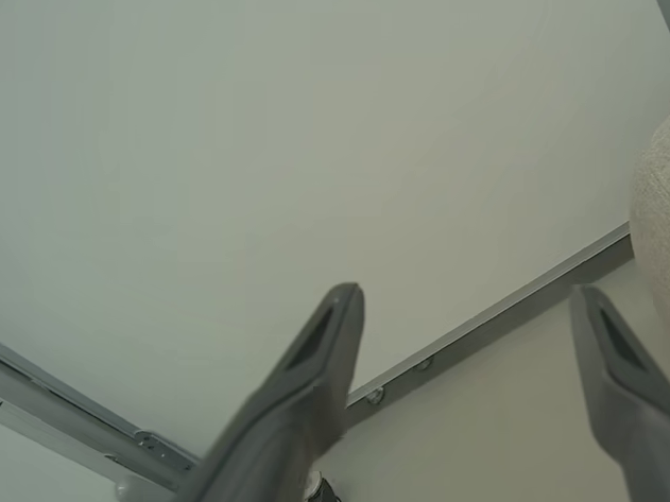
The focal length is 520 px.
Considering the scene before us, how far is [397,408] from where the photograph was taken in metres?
0.863

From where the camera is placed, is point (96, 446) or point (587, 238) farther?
point (96, 446)

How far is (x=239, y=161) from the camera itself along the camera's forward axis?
65.9 cm

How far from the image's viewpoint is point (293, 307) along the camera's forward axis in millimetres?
763

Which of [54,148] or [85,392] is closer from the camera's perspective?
[54,148]

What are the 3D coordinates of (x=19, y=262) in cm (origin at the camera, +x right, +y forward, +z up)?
(-39.4, 74.8, -1.5)

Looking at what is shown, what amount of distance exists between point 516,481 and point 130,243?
0.570 m

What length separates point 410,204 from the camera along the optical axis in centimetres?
67.0

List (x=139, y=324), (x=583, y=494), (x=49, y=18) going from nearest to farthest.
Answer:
(x=583, y=494) < (x=49, y=18) < (x=139, y=324)

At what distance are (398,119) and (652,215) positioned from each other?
35.1 cm

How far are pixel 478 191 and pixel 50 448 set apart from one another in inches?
25.39

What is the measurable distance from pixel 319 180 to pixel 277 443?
1.961ft

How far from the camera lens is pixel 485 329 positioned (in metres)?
0.837

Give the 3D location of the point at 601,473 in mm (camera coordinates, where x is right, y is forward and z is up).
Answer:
(294, 528, -251)

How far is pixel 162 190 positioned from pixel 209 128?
10.2 centimetres

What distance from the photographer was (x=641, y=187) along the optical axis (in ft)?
1.118

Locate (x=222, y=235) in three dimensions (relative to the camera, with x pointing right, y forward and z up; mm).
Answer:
(-140, 712, 20)

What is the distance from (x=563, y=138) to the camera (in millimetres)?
607

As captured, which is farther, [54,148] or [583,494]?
[54,148]

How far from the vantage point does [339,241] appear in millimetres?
706

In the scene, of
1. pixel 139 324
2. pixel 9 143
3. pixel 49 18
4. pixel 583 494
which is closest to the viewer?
pixel 583 494

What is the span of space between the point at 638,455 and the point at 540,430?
631 mm

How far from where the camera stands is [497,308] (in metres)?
0.744
